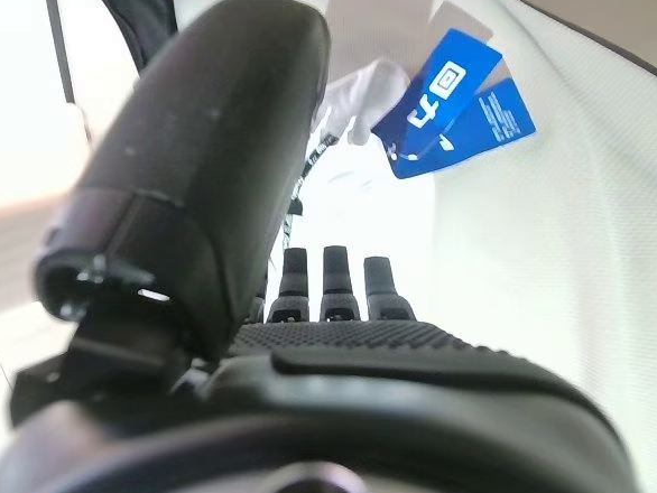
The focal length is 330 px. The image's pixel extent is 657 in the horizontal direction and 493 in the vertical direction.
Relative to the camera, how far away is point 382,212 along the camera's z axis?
0.33 m

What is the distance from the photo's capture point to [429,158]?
0.946 feet

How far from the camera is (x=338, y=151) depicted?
0.33 metres

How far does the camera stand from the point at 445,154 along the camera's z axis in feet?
0.94

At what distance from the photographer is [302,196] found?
0.35 meters

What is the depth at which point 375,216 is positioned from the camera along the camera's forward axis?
33.2 cm

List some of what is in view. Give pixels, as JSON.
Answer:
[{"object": "tags", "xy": [453, 107]}]

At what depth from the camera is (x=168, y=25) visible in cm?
46.7
